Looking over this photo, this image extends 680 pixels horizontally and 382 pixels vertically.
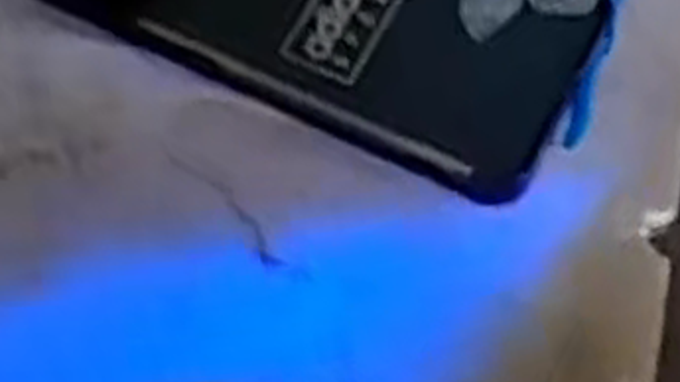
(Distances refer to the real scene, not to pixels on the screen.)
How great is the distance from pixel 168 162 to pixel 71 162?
0.087 feet

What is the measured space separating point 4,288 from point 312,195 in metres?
0.087

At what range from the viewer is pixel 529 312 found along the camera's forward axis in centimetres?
40.9

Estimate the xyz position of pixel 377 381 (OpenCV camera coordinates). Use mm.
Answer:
(9, 47, 392)

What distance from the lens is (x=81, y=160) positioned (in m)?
0.426

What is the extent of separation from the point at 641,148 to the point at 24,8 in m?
0.180

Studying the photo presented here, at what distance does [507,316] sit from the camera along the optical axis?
40.6cm

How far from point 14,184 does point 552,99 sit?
14.9 centimetres

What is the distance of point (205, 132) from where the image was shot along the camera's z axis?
434 mm

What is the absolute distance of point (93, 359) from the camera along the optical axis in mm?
394

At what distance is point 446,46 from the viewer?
437 millimetres

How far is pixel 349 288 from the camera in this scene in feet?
1.345

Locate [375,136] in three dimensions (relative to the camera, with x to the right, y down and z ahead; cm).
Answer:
(1.0, -1.5, 42.6)

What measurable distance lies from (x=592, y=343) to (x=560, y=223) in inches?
1.40

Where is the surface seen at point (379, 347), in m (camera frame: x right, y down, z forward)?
(0.010, 0.039, 0.398)

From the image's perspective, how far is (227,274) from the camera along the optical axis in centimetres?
40.7

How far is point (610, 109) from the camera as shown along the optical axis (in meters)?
0.452
